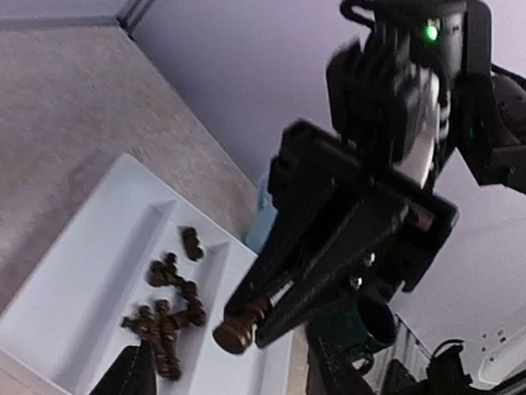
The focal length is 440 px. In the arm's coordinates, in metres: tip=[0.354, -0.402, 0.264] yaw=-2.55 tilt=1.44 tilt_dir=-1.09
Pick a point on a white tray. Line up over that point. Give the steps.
White tray: pixel (57, 337)
Spot straight below the gripper: below the image
Error right in the image ≈ 0.025 m
Error up in the image ≈ 0.118 m
Image right, in the arm's axes = (cos(yaw), sin(yaw)) = (cos(-2.55), sin(-2.55)) = (-0.830, -0.558)
Image up, in the arm's axes = (-sin(yaw), cos(yaw)) = (0.558, -0.830)
Move = error right × image right + error up × image up = 0.025 × (-0.830, -0.558) + 0.118 × (0.558, -0.830) = (0.045, -0.112) m
Goal = tip + move = (0.354, -0.402) + (0.045, -0.112) = (0.399, -0.514) m
Length of the move = √(0.045² + (-0.112)²) = 0.121 m
Lined up before moving (within 0.02 m)? 0.121 ≥ 0.02, so no
